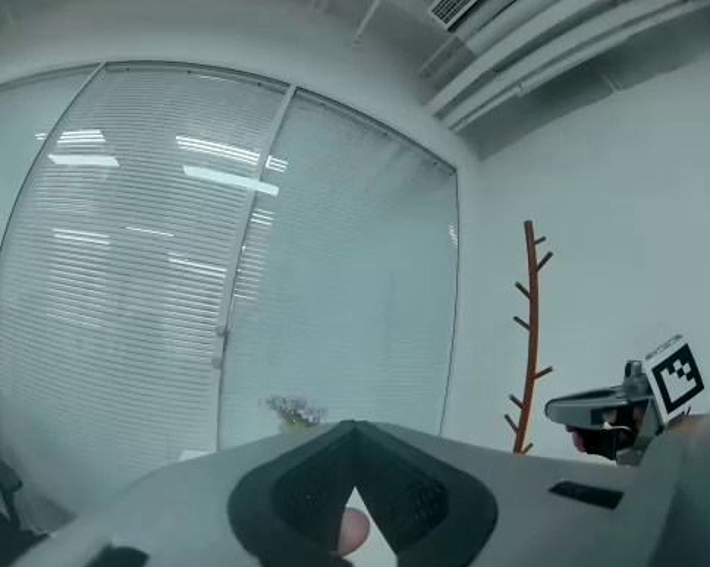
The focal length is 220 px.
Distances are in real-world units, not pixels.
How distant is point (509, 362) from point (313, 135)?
1.461m

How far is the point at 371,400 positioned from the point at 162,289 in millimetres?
907

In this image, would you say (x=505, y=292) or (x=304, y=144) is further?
(x=505, y=292)

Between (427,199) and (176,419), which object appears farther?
(427,199)

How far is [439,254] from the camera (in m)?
1.173

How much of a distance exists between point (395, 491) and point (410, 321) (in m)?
0.991

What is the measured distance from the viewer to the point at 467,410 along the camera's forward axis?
1057 mm

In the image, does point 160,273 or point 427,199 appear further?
point 427,199

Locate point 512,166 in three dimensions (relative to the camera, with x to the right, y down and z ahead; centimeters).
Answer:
(105.8, -83.0, 126.5)

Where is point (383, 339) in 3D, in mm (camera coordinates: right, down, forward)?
(126, 242, 939)

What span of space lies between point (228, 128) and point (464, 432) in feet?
6.124

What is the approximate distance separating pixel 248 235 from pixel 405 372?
2.907 ft

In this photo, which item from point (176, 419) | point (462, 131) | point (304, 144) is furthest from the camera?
point (462, 131)

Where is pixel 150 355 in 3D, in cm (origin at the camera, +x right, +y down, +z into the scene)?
(-66.4, 21.0, 53.7)

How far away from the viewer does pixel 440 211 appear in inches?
48.71

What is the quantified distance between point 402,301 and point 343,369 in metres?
0.416

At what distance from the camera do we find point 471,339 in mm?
1161

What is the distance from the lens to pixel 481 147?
1.536 m

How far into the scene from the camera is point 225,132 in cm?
75.5

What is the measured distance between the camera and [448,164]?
131.7 cm

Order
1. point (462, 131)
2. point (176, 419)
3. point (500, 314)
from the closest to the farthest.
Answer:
1. point (176, 419)
2. point (500, 314)
3. point (462, 131)

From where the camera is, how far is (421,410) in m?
0.979

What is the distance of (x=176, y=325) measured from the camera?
594mm
